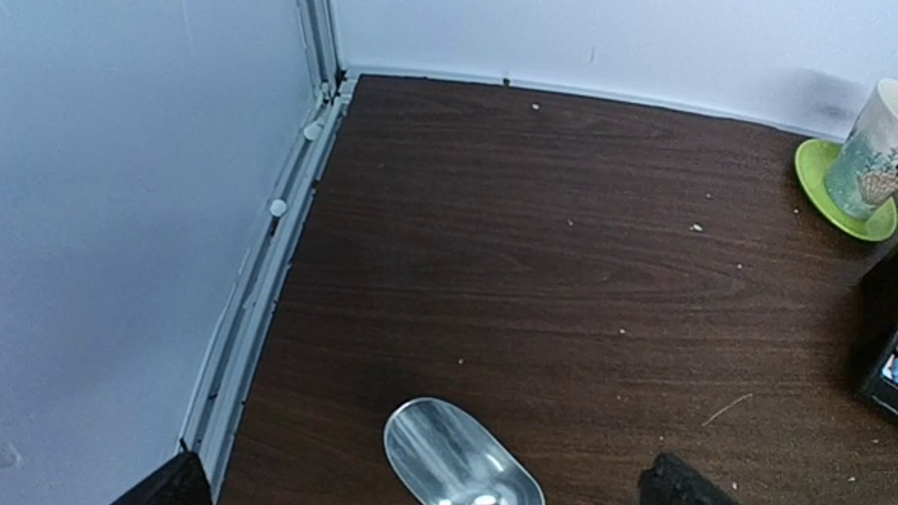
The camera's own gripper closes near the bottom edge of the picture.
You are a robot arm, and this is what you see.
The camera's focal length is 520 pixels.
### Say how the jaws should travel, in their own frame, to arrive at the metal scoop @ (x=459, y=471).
right by 21 mm; down by 165 mm; forward by 134 mm

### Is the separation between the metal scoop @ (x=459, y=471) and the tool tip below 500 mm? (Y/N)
Y

